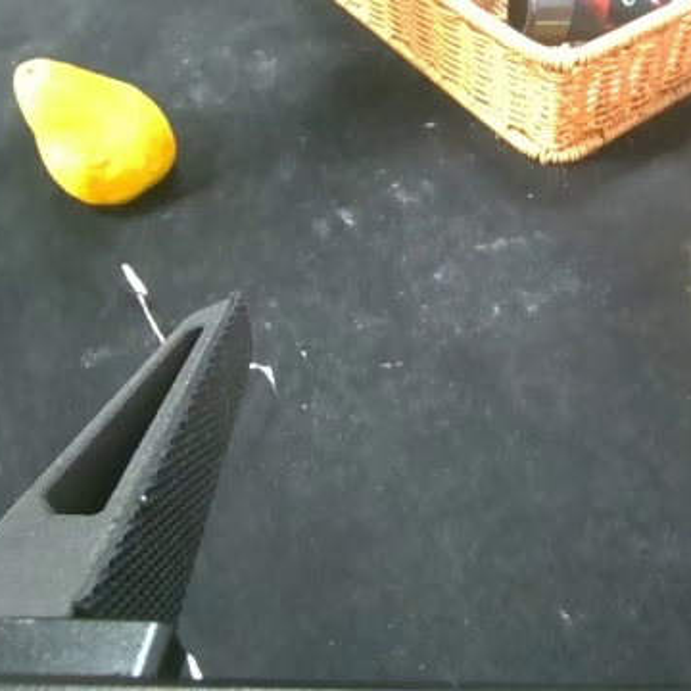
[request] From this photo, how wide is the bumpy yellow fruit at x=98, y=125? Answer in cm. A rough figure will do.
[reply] It's about 7 centimeters across.
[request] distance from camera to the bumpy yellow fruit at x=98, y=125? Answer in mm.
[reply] 340 millimeters.
